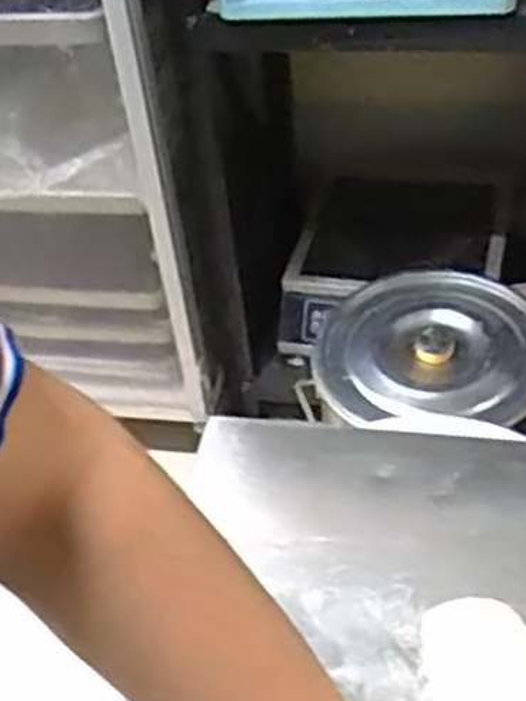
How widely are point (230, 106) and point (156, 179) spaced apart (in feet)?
1.181

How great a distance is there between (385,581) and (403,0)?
2.730 ft

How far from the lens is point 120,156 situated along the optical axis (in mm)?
1372

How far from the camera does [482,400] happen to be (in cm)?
131.4

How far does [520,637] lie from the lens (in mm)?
550

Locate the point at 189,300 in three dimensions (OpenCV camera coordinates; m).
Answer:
(-0.112, -0.076, 1.529)

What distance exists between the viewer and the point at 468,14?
1203 millimetres

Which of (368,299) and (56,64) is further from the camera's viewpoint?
(368,299)

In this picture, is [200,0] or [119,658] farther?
[200,0]

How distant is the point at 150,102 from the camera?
134.3 centimetres

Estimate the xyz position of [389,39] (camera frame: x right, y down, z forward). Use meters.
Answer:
(0.160, -0.395, 1.273)

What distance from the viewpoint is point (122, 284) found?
1.517 metres

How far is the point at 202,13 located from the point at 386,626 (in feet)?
3.187

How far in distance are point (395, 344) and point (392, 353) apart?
0.017 meters

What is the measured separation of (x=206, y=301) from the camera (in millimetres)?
1697

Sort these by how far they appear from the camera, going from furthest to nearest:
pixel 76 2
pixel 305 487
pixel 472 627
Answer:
pixel 76 2 > pixel 305 487 > pixel 472 627

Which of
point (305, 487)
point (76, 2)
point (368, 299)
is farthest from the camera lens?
point (368, 299)

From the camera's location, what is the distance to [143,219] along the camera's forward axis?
1442 millimetres

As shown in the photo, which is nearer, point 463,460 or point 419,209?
point 463,460

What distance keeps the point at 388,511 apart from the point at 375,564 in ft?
0.139

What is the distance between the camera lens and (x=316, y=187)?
1769mm

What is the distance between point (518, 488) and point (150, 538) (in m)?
0.340

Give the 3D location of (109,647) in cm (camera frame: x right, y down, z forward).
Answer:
(-5.7, 11.1, 37.5)
